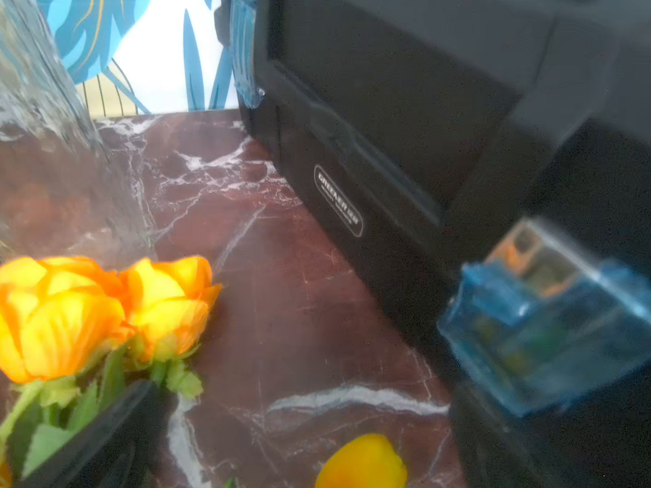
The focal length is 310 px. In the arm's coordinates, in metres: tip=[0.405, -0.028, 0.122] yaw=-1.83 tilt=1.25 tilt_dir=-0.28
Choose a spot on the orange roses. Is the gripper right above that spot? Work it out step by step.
Orange roses: pixel (51, 315)
Spot straight below the gripper: (295, 465)
Offset right in the picture ≈ -0.121 m
Offset up in the picture ≈ 0.041 m
Picture right, in the arm's axes = (cos(yaw), sin(yaw)) = (cos(-1.83), sin(-1.83)) = (-0.256, -0.967)
Picture up, in the arm's axes = (-sin(yaw), cos(yaw)) = (0.967, -0.256)
Move = offset right × picture right + offset up × picture up = -0.121 × (-0.256, -0.967) + 0.041 × (0.967, -0.256) = (0.071, 0.107) m
New position = tip + move = (0.405, -0.028) + (0.071, 0.107) = (0.476, 0.079) m
Distance to move = √(0.071² + 0.107²) = 0.128 m
Lined up (within 0.02 m)? 0.128 ≥ 0.02, so no
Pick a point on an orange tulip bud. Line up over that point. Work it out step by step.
Orange tulip bud: pixel (361, 468)
Spot straight below the gripper: (295, 465)
Offset right in the picture ≈ 0.031 m
Offset up in the picture ≈ -0.005 m
Picture right, in the arm's axes = (cos(yaw), sin(yaw)) = (cos(-1.83), sin(-1.83)) = (-0.256, -0.967)
Picture up, in the arm's axes = (-sin(yaw), cos(yaw)) = (0.967, -0.256)
Move = offset right × picture right + offset up × picture up = 0.031 × (-0.256, -0.967) + (-0.005) × (0.967, -0.256) = (-0.013, -0.029) m
New position = tip + move = (0.405, -0.028) + (-0.013, -0.029) = (0.392, -0.057) m
Distance to move = √((-0.013)² + (-0.029)²) = 0.032 m
Lined up before the move (within 0.02 m)? 0.032 ≥ 0.02, so no
